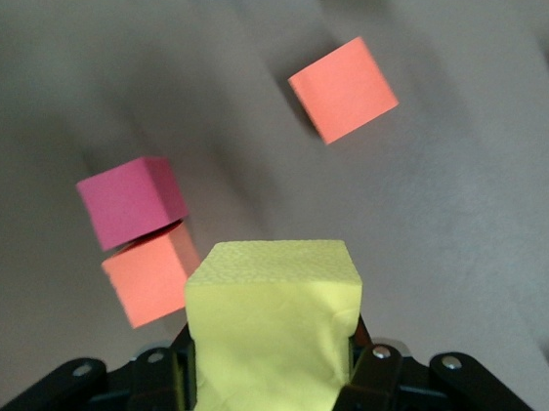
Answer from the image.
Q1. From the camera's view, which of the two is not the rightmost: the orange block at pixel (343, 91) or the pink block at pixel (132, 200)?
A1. The pink block.

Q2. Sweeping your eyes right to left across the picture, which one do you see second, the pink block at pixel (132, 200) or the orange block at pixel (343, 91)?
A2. The pink block.

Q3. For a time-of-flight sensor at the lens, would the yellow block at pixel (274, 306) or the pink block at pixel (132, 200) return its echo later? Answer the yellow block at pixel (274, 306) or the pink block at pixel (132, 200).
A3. The pink block.

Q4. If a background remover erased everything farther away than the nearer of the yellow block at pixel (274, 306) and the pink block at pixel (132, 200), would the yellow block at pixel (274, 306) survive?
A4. Yes.

